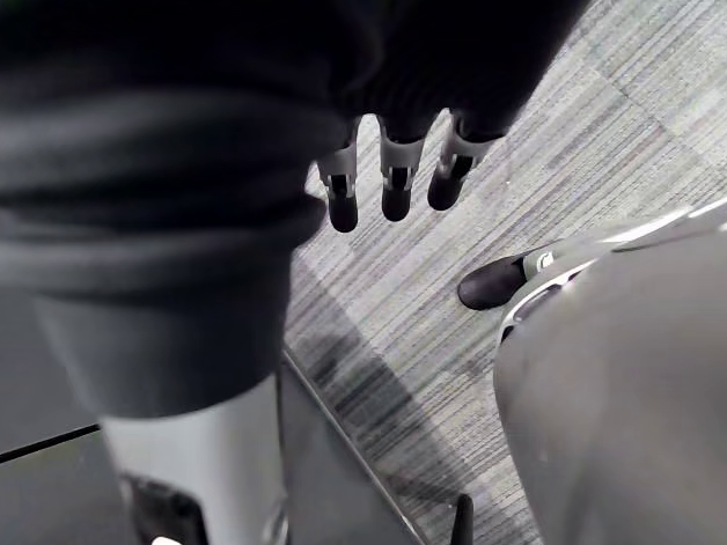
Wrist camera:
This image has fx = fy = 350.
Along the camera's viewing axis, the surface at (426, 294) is 619 millimeters out.
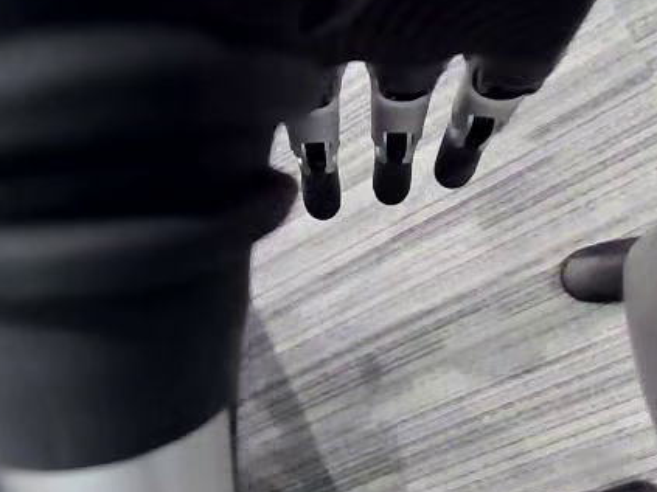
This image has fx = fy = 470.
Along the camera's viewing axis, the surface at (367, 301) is 625 millimeters out.
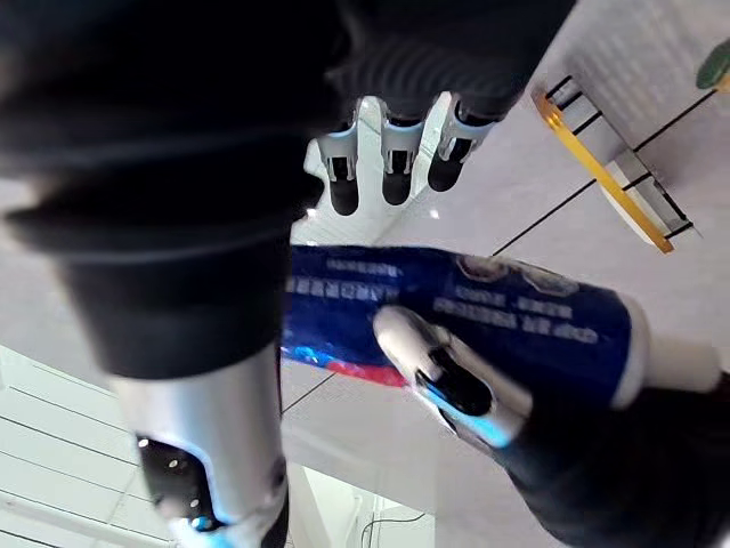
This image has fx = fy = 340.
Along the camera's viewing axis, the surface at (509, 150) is 547 millimeters out.
